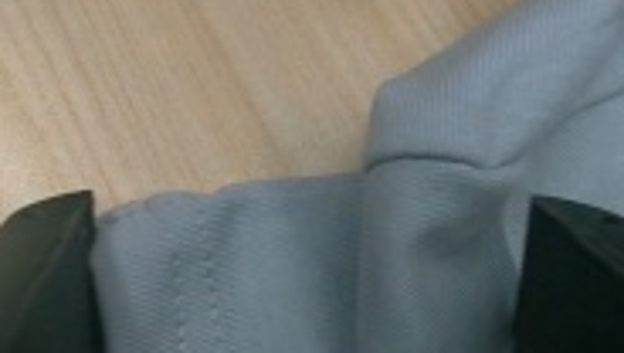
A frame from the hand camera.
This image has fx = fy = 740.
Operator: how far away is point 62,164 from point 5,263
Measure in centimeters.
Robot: 4.2 centimeters
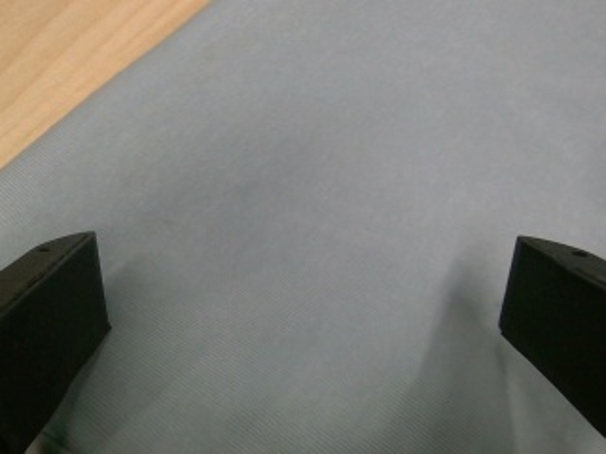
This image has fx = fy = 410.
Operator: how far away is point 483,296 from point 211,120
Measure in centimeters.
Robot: 9.6 centimeters
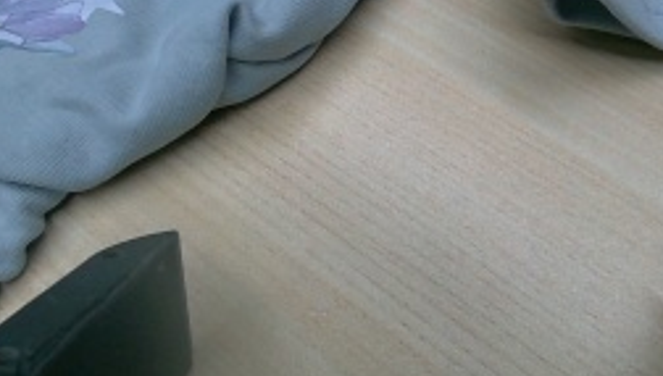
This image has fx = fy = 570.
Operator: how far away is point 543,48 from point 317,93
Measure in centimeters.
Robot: 5.3 centimeters
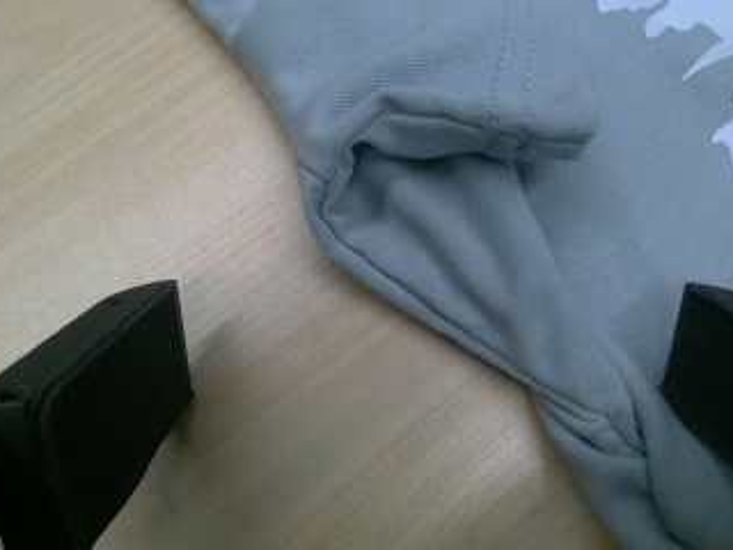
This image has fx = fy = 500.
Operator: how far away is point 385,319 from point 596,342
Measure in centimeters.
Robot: 3.9 centimeters
